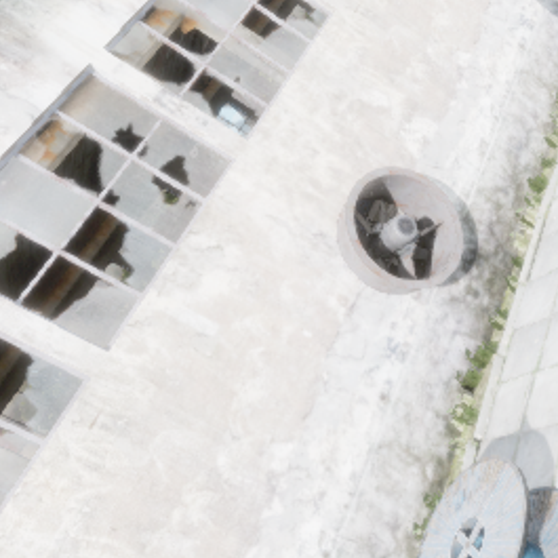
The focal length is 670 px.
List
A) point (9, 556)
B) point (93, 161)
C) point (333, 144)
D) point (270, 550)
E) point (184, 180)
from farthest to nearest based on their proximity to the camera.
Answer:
point (184, 180) → point (93, 161) → point (333, 144) → point (270, 550) → point (9, 556)

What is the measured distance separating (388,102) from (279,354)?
548 cm

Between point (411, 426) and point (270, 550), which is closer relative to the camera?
point (270, 550)

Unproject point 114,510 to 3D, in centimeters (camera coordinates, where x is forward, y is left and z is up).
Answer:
(911, 194, -285)

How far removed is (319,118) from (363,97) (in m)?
1.13

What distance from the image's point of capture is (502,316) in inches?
450

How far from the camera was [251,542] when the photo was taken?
9.44 m

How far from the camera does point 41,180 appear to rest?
528 inches

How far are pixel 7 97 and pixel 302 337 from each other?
5.49 meters

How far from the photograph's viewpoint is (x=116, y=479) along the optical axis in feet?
30.3

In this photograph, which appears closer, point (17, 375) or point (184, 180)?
point (17, 375)

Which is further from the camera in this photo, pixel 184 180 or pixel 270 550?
pixel 184 180

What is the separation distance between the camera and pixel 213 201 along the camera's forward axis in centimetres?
1087

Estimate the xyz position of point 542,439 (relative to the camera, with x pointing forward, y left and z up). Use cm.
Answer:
(867, -354, -214)

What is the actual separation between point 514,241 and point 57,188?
53.5 feet

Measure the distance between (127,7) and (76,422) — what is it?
667cm

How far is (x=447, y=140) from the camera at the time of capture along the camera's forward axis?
1281 cm

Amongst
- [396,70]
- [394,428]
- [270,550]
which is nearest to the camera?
[270,550]

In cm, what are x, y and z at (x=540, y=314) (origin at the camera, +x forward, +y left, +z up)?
(1036, -423, -58)

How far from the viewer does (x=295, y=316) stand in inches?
420

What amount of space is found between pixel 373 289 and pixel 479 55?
6.31 m

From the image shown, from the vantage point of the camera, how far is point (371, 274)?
35.7ft

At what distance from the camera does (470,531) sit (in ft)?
25.7
